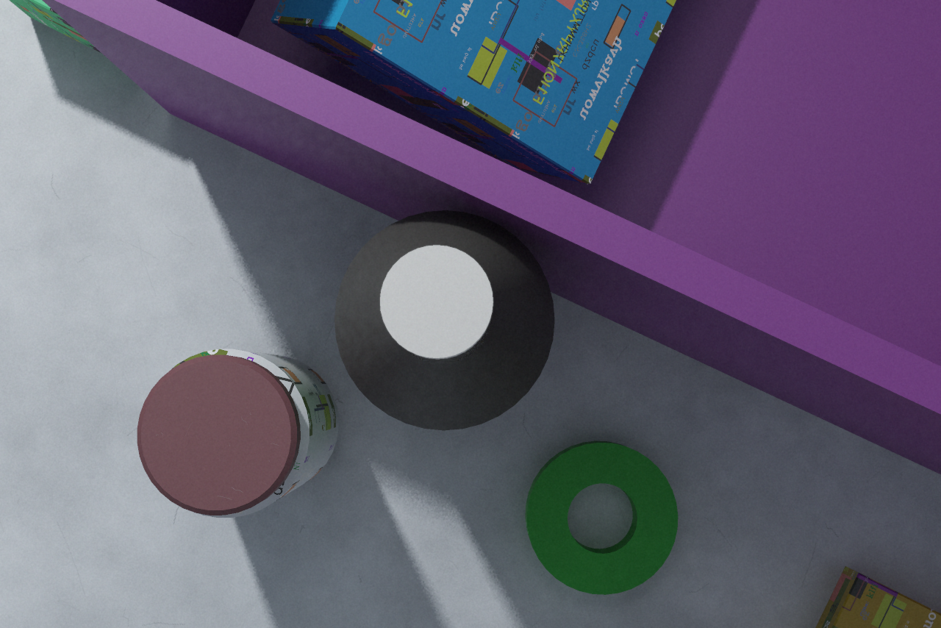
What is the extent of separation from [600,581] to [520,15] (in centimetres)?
25.6

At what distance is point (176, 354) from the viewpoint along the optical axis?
0.68 metres

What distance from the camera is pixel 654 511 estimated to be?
2.161ft

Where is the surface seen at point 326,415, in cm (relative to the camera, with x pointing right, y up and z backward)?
(-6.2, -4.4, -62.2)

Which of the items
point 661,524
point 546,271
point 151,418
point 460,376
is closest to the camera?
point 460,376

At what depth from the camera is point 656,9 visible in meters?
0.63

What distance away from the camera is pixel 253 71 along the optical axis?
1.527ft

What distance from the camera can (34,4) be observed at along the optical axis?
0.62 meters

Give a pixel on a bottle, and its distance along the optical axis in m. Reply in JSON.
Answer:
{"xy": [444, 320], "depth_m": 0.380}

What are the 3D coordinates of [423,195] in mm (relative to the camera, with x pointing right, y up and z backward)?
(-18, 44, -531)

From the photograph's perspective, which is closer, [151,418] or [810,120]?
[151,418]

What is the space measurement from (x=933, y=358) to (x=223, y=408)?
34.3cm

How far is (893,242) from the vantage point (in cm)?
68.0

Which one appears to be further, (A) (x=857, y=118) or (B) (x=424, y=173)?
(A) (x=857, y=118)

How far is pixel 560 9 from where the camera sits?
1.984 ft

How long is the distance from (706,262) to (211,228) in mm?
299

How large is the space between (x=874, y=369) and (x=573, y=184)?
0.25 meters

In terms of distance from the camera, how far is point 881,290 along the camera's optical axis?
67.9cm
